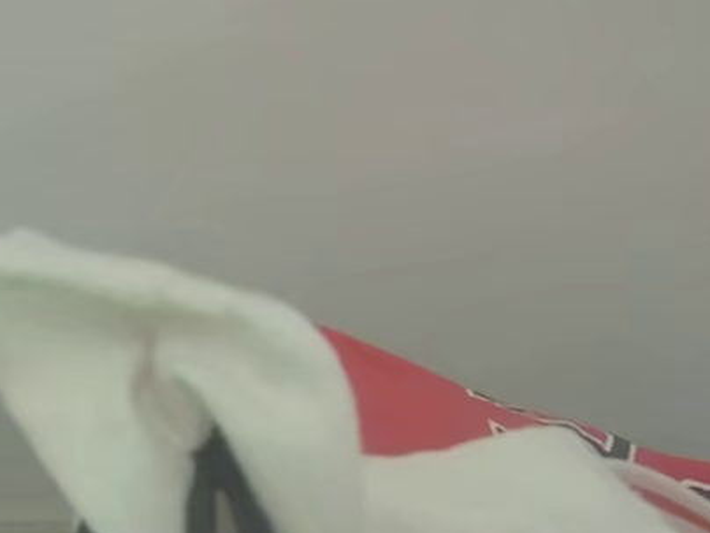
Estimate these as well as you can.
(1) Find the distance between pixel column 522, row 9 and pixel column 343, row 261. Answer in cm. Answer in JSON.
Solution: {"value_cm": 11.8}
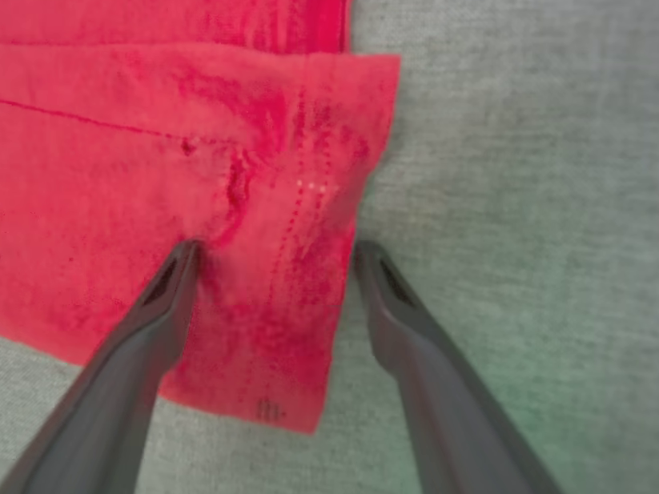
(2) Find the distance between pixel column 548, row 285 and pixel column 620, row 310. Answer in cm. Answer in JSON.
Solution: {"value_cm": 1.5}
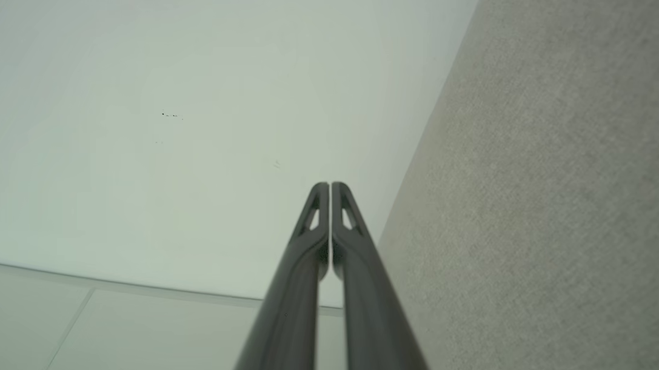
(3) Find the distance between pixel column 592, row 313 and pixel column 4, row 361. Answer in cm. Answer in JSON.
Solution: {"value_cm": 97.6}
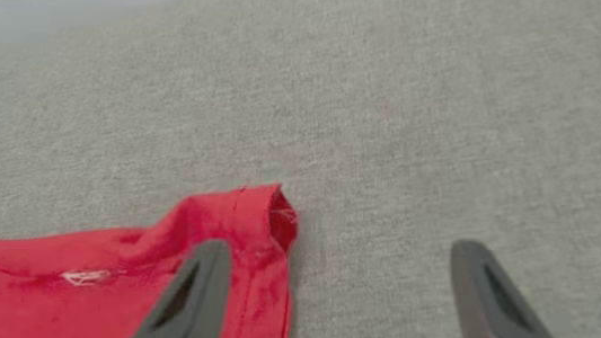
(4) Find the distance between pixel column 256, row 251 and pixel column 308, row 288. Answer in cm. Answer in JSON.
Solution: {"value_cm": 2.1}
